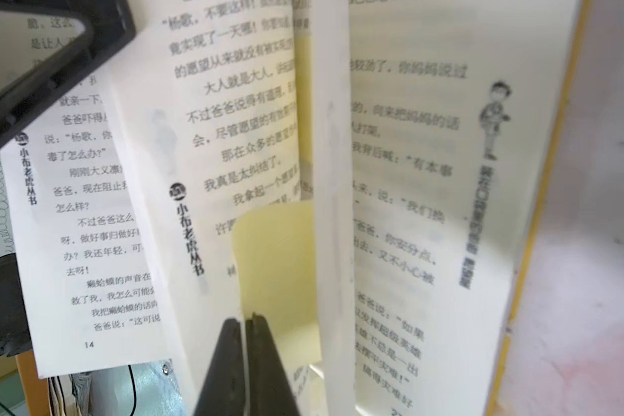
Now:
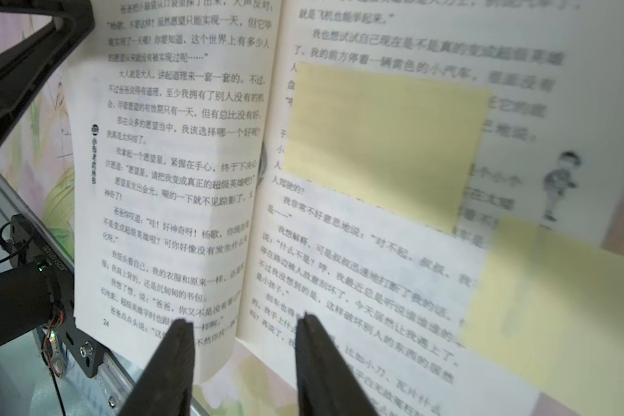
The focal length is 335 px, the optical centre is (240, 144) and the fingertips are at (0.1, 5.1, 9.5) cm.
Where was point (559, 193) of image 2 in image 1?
[495, 128]
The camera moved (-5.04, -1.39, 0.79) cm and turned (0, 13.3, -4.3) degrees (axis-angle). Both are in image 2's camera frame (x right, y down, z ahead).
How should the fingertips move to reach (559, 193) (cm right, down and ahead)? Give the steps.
Match in image 1: (495, 128)
Lens distortion: small
Without the rotation = (495, 128) rotated by (0, -13.3, 4.3) degrees = (389, 144)
Disparity in x = 389 - 559 = -170 px
Pixels from centre = 389 - 240 = 149 px
Depth = (focal length * move right - pixels from centre * move ahead) / disparity = (335 * (-5.04) - 149 * 0.79) / (-170) = (-1688.4 - 117.71) / (-170) = -1806.11 / (-170) = 10.6 cm
Right of the camera ~ 10.1 cm
Down from the camera ~ 1.4 cm
From the fingertips = (right, down, depth) - fingertips = (10.1, 1.4, 10.6) - (0.1, 5.1, 9.5) = (10.0, -3.7, 1.1) cm
Would the fingertips close on that exact spot? no
